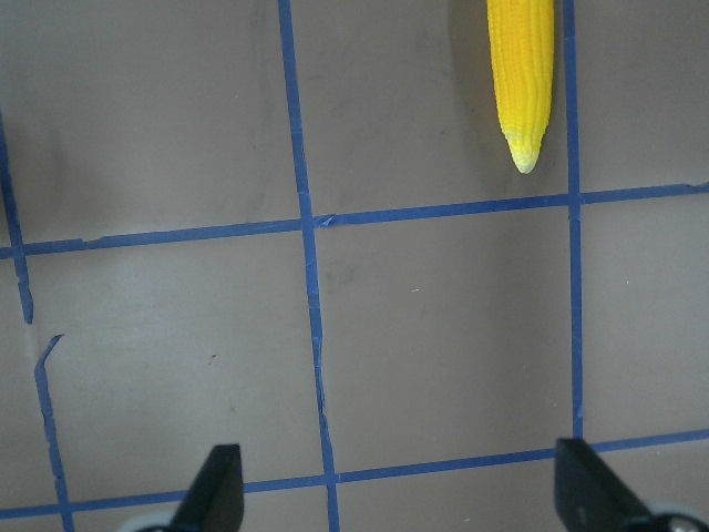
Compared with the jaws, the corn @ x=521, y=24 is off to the right.
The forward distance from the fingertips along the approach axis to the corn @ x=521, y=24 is 9.9 inches.
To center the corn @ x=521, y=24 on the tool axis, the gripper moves 4.3 inches to the right and 8.5 inches up.
